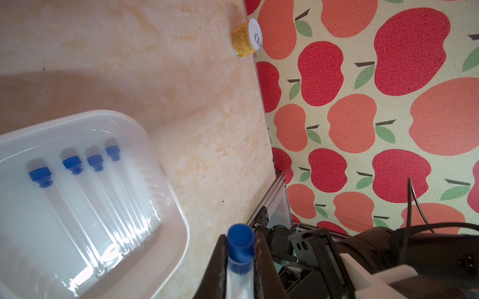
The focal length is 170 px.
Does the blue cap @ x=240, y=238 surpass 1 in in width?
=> No.
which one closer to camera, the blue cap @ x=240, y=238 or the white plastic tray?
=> Looking at the blue cap @ x=240, y=238 and the white plastic tray, the camera sits closer to the blue cap.
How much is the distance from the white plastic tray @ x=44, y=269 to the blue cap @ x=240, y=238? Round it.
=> A string stretched from the white plastic tray @ x=44, y=269 to the blue cap @ x=240, y=238 would measure 11 in.
